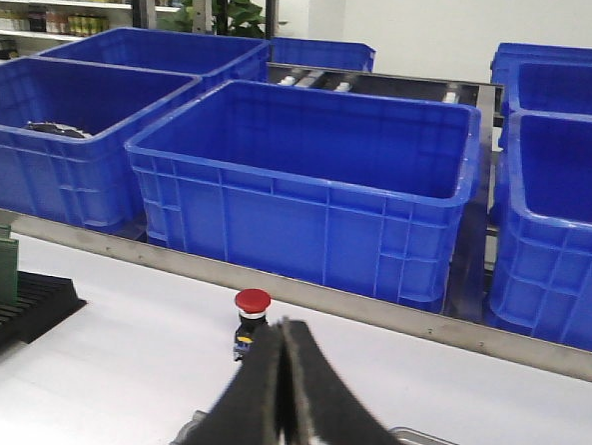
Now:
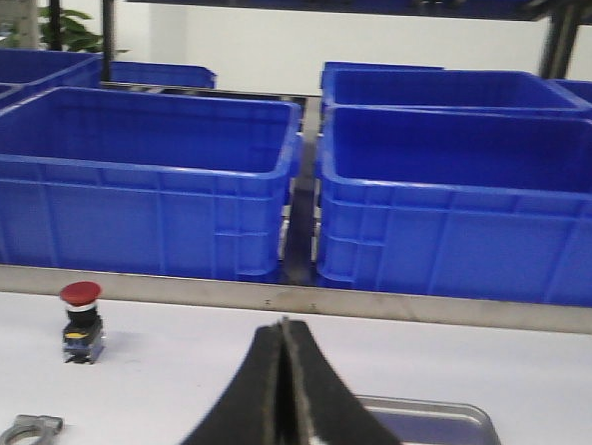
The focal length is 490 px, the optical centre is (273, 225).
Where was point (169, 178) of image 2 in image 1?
[342, 194]
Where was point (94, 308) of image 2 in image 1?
[263, 317]
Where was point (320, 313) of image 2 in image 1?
[489, 354]
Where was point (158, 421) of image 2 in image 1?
hidden
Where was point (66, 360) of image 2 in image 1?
[235, 358]
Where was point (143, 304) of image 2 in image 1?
[300, 309]
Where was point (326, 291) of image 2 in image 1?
[499, 332]
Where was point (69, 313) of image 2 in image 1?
[241, 317]
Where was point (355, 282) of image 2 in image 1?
[536, 329]
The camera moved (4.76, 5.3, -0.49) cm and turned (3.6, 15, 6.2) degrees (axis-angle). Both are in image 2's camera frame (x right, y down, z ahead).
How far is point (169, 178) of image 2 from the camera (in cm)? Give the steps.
Match in image 1: (342, 194)
Lens distortion: small
Without the rotation = (342, 194) rotated by (-3.6, -15, -6.2) degrees = (211, 225)
Disparity in y = 225 - 178 = 47 px
Pixels from centre = 225 - 225 = 0 px
Depth = (focal length × move down - pixels from centre × move ahead) / disparity = (490 × 5.3 - 0 × (-0.49)) / 47 = (2597 - 0) / 47 = 2597 / 47 = 55.3 cm
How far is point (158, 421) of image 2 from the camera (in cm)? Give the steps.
Match in image 1: hidden, so can't triangulate
Estimated depth ≈ 43.1 cm
